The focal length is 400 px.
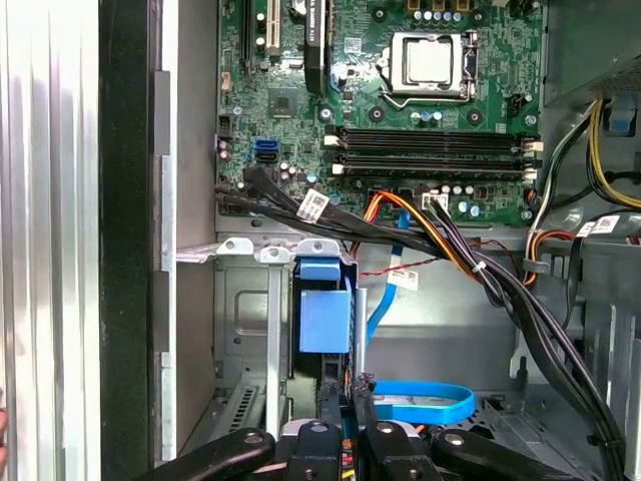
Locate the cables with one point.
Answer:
(481, 272)

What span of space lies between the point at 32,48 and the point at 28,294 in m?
0.197

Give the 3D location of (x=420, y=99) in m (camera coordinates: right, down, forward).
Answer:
(0.076, -0.110, 0.297)

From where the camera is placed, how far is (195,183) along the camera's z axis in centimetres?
25.4

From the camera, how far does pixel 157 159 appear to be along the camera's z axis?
0.149 meters

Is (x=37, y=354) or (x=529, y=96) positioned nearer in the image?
(x=529, y=96)

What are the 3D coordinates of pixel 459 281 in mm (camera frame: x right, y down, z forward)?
(115, 29, 326)

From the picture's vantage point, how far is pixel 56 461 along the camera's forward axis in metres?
0.332

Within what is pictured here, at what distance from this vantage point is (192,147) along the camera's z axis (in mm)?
248

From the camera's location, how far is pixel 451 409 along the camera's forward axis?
0.166 meters

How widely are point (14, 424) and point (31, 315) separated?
0.094 meters

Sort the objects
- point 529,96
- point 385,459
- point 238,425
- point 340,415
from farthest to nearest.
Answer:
point 529,96, point 238,425, point 340,415, point 385,459

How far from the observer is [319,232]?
0.244 meters

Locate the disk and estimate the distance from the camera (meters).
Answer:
[326,321], 0.165 meters

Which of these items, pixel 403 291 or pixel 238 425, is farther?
pixel 403 291

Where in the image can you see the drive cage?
(255,302)

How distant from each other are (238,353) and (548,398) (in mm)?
237

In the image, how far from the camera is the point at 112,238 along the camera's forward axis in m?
0.146

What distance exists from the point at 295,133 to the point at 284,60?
5.5 cm

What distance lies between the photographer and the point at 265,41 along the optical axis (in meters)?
0.292
